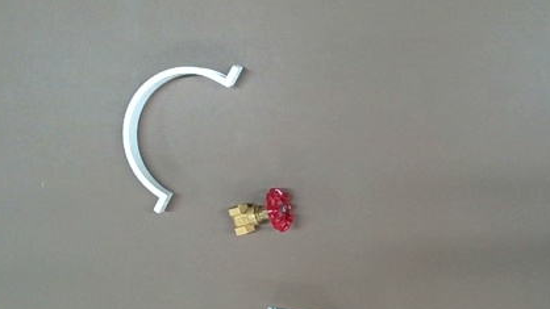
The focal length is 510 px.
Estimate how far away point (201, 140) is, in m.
0.618
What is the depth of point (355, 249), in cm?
63.6
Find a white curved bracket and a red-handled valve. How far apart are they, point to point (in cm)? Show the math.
White curved bracket: pixel (224, 79), depth ≈ 58.1 cm
Red-handled valve: pixel (248, 214), depth ≈ 60.7 cm
Offset in the image plane ≈ 15.7 cm
Depth offset = 60.7 − 58.1 = 2.6 cm
Distance = √(offset in the image plane² + depth offset²) = √(15.7² + 2.6²) = 15.9 cm
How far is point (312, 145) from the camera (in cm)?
61.5
